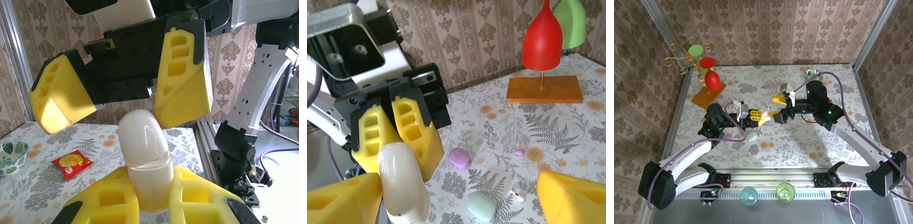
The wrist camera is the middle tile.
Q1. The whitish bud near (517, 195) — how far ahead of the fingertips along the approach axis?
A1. 18.8 cm.

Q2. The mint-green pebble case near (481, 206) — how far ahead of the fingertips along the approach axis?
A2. 17.1 cm.

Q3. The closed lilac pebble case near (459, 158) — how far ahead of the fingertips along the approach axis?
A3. 28.6 cm.

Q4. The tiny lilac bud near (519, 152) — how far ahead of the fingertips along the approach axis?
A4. 28.1 cm.

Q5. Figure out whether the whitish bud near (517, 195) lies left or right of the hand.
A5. Right, judging by the image.

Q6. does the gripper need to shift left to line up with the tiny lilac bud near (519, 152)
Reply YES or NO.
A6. NO

